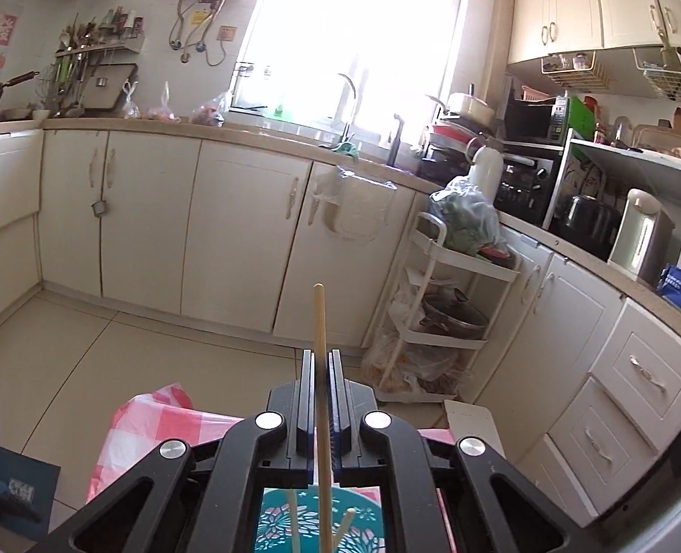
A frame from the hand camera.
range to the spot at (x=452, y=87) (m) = 1.36
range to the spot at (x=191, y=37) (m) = 1.04
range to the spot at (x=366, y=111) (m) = 1.42
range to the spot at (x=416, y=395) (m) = 1.04
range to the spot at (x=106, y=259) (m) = 0.92
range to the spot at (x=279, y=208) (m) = 0.97
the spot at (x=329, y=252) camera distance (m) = 1.05
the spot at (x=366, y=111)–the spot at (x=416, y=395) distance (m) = 1.34
